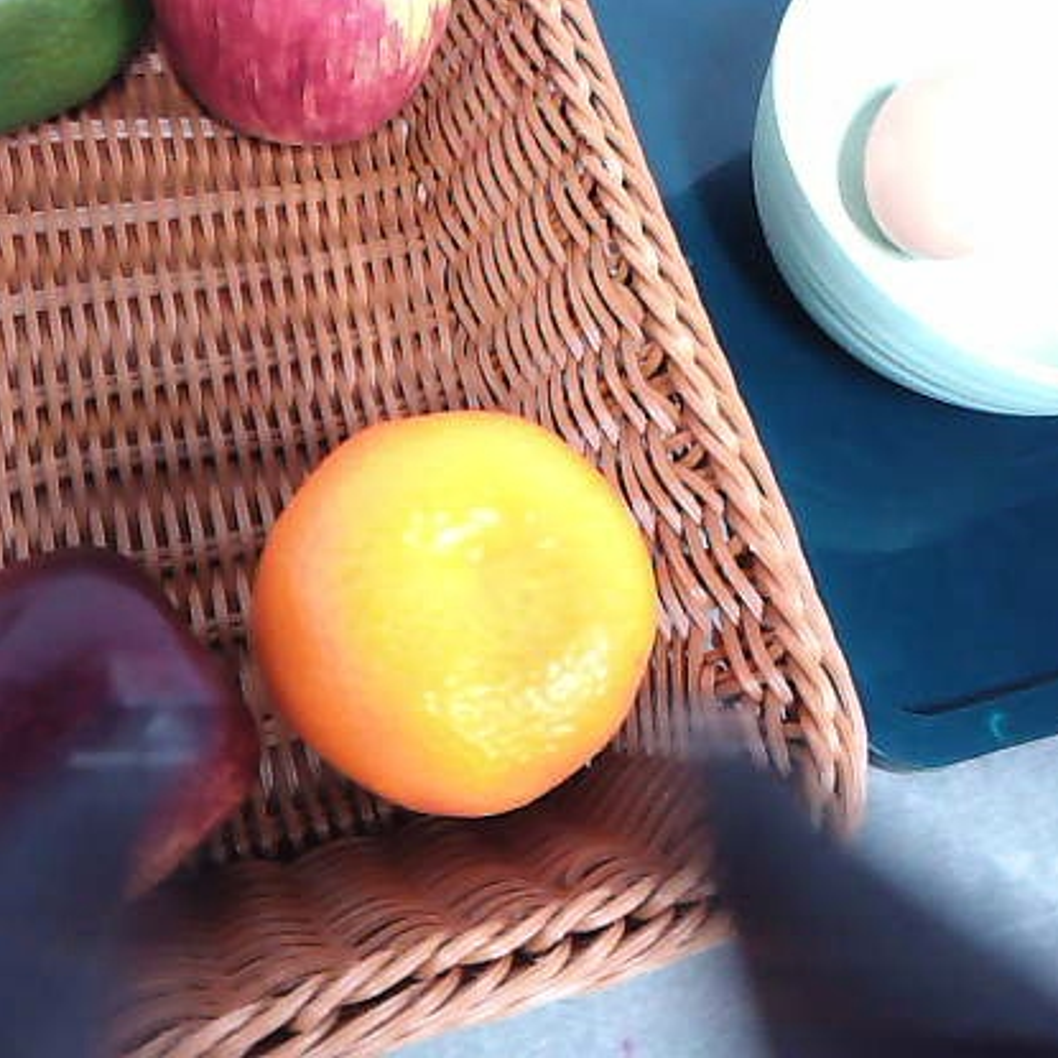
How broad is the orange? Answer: About 2.9 inches
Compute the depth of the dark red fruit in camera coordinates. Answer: About 7.4 inches
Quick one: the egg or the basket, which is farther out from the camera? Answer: The egg
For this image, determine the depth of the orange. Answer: About 7.9 inches
